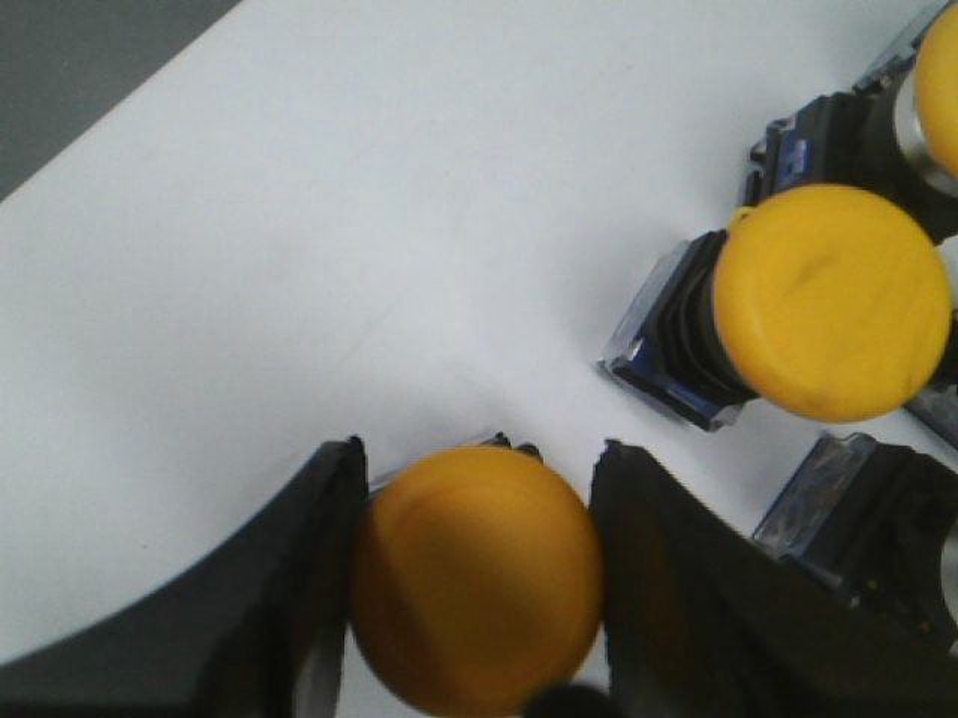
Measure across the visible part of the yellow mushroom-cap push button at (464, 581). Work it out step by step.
True size ~ 3.7 cm
Edge pixels: (352, 581), (600, 581)
Apparent size = 600 - 352 = 248 px
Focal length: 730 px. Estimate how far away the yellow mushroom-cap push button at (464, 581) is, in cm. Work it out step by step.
Distance from the camera = focal length * true size / apparent size = 730 * 3.7 / 248 = 10.9 cm
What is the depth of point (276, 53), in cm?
18.9
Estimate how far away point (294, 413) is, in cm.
17.9
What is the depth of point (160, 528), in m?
0.172
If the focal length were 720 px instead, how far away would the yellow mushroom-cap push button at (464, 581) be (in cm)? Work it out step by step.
Distance from the camera = focal length * true size / apparent size = 720 * 3.7 / 248 = 10.7 cm
